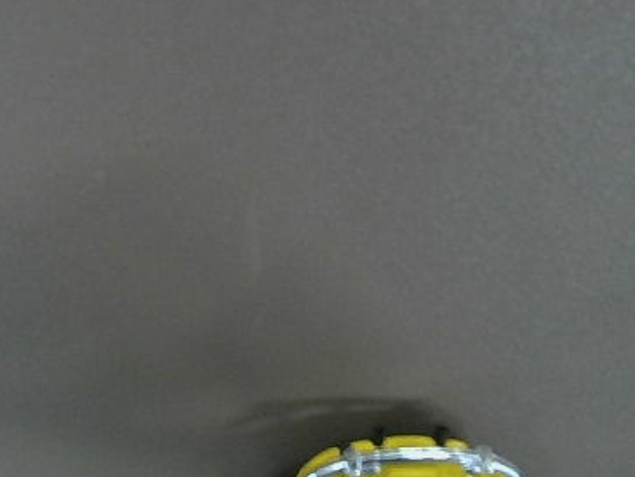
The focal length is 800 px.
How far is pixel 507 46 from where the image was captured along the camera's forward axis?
13.0 centimetres

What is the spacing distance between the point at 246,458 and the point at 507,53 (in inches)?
3.63

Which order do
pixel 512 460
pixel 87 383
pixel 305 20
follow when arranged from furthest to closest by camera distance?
pixel 512 460 → pixel 87 383 → pixel 305 20

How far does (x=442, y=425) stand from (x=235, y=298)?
53 millimetres

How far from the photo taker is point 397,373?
0.157m

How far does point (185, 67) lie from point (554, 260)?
2.95 inches

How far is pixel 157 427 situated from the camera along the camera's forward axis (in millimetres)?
155

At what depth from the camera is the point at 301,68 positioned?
127mm

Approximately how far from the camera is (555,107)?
136 mm

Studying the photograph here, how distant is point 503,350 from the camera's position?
0.158m

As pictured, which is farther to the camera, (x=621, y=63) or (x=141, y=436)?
(x=141, y=436)

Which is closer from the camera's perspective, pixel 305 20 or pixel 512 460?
pixel 305 20

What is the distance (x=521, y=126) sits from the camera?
13.7 cm

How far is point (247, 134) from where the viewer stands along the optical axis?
13.0 cm

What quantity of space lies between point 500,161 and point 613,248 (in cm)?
3.0

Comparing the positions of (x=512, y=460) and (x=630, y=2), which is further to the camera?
(x=512, y=460)

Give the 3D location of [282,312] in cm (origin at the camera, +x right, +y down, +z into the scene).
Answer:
(-0.6, 1.4, 14.7)

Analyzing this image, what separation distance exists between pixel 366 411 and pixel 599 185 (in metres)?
0.061

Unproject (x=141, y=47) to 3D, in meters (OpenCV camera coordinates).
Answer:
(-0.027, -0.029, 0.122)

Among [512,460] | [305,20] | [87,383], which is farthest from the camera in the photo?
[512,460]

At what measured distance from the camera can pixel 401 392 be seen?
0.524 ft

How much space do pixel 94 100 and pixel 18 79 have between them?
12mm

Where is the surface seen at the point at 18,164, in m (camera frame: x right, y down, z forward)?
(-0.048, -0.012, 0.127)
